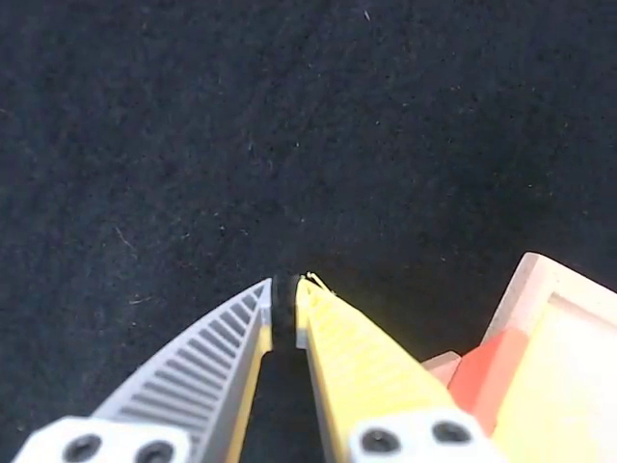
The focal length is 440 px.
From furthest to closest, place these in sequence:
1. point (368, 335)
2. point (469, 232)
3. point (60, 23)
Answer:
point (469, 232)
point (60, 23)
point (368, 335)

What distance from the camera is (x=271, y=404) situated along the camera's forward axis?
0.482ft

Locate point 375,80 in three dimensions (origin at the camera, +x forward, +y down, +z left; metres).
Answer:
(0.145, -0.048, -0.026)

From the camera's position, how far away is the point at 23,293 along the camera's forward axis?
5.28 inches

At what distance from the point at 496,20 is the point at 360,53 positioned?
5.0cm

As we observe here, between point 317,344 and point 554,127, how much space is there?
0.120m

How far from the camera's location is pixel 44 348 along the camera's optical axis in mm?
136

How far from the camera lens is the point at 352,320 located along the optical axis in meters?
0.109

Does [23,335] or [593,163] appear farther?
[593,163]

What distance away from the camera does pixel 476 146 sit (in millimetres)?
152

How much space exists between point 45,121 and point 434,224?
0.420 ft

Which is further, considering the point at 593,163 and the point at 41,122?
the point at 593,163

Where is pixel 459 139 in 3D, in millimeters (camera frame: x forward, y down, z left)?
(151, -30, -56)

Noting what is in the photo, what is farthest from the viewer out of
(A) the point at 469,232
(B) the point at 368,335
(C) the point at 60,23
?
(A) the point at 469,232

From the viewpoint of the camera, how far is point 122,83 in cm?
13.5

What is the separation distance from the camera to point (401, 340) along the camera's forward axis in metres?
0.153

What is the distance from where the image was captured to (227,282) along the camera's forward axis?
142mm

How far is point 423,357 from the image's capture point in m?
0.155

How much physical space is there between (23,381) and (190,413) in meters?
0.086

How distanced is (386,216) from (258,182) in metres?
0.045

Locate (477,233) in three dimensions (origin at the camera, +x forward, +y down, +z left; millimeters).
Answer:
(155, 3, -63)
